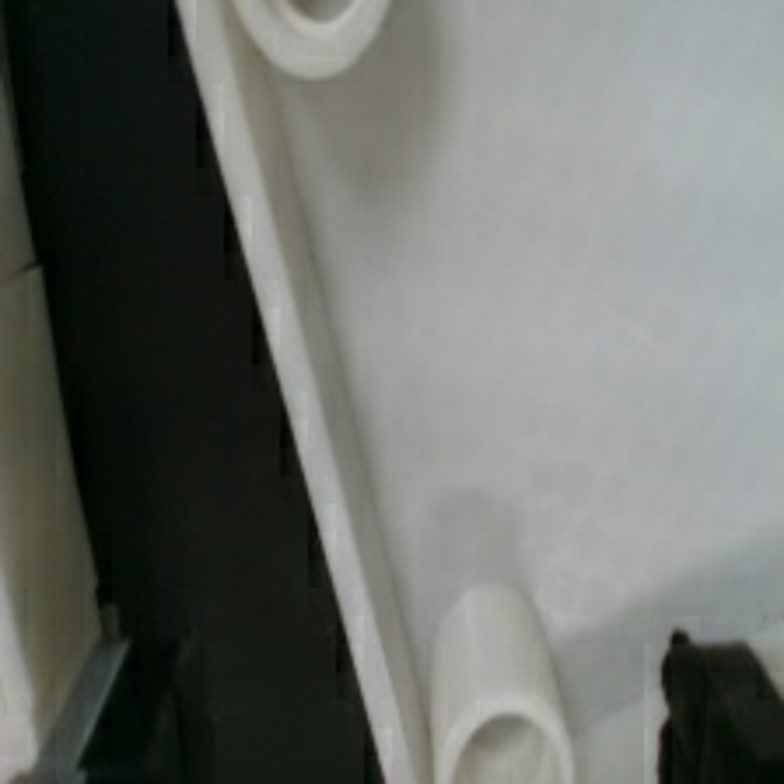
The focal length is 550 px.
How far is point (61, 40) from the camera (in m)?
0.123
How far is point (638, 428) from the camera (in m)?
0.140
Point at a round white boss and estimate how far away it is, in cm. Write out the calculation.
Pixel: (491, 701)
Edges: (432, 684), (554, 684)
Apparent span = 554 − 432 = 122 px
True span ≈ 2.9 cm
Depth = focal length × true span / apparent span = 550 × 2.9 / 122 = 13.1 cm
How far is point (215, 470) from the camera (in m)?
0.143
